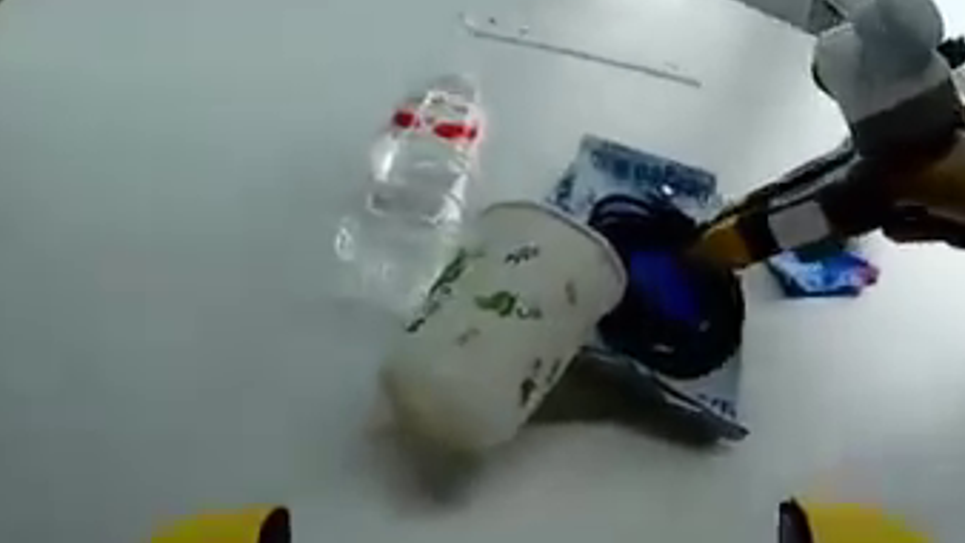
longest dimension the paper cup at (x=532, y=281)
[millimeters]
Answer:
96
